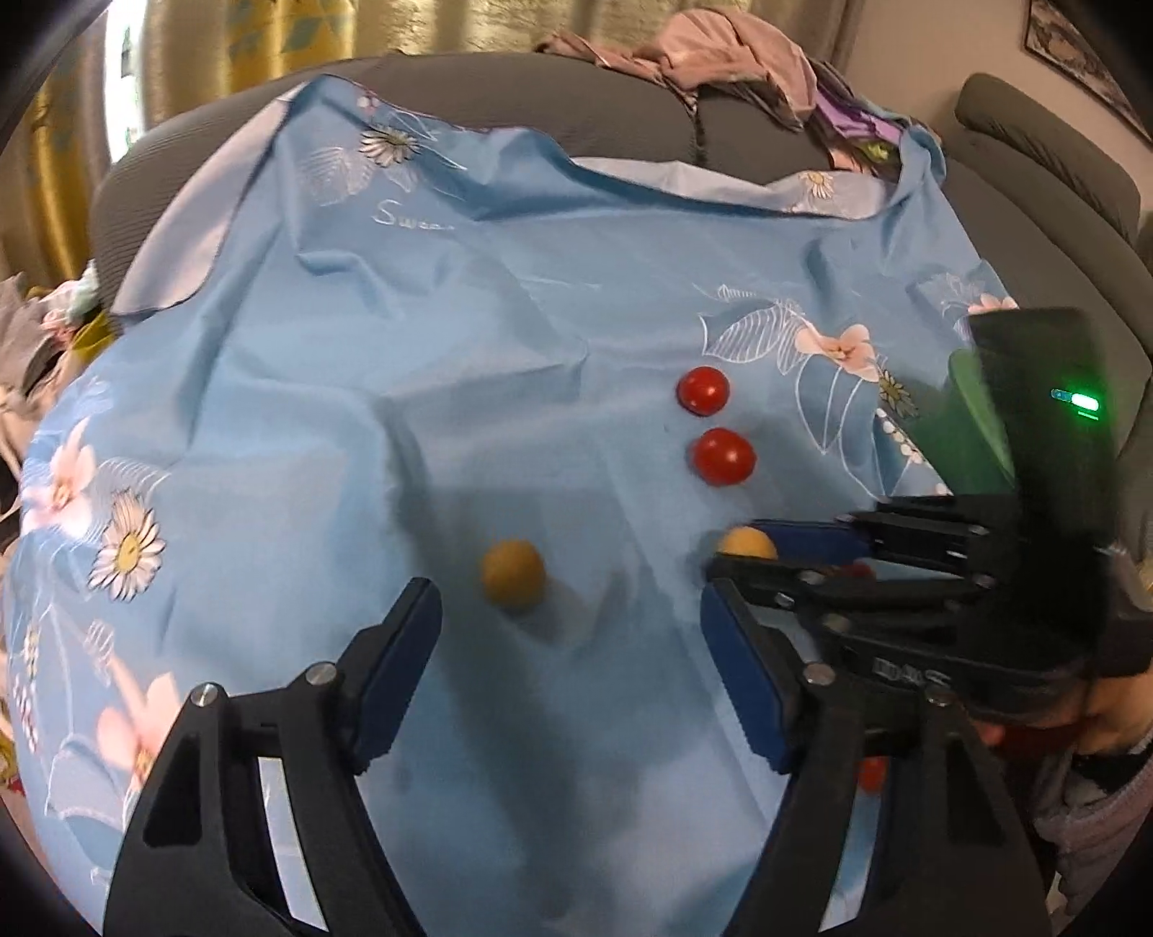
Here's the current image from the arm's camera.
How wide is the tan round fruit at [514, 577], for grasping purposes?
2.4 centimeters
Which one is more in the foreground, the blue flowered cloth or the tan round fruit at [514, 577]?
The tan round fruit
